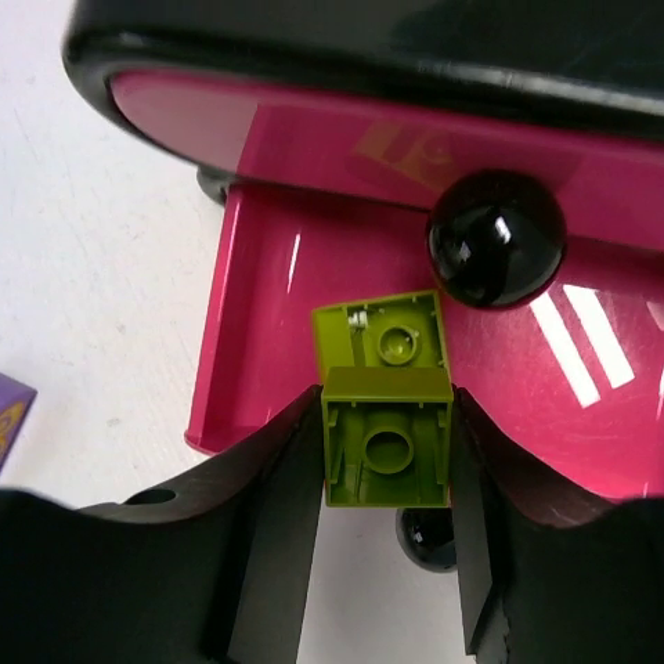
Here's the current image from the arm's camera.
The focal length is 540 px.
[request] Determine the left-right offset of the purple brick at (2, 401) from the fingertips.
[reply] 19.7 centimetres left
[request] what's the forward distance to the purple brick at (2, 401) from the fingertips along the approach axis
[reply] 6.1 centimetres
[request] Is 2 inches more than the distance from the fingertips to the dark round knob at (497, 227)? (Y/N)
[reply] N
